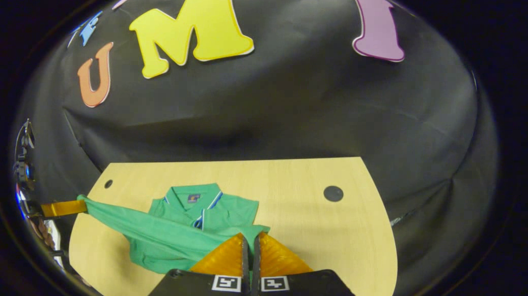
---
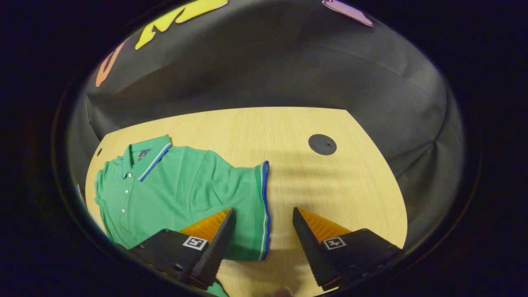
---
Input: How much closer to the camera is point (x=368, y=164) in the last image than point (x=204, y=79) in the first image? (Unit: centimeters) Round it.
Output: 17
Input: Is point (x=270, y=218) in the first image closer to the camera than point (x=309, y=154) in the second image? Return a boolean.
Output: false
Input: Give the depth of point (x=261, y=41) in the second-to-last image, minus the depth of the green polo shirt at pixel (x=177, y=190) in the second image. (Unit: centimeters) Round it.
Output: 13
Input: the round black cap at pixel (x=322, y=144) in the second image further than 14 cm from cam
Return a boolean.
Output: true
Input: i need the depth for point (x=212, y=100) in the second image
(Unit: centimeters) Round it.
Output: 31
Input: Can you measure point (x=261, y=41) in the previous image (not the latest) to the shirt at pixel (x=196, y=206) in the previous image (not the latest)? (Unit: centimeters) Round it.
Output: 47
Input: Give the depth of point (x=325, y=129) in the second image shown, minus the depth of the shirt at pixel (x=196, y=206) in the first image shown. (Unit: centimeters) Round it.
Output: -11
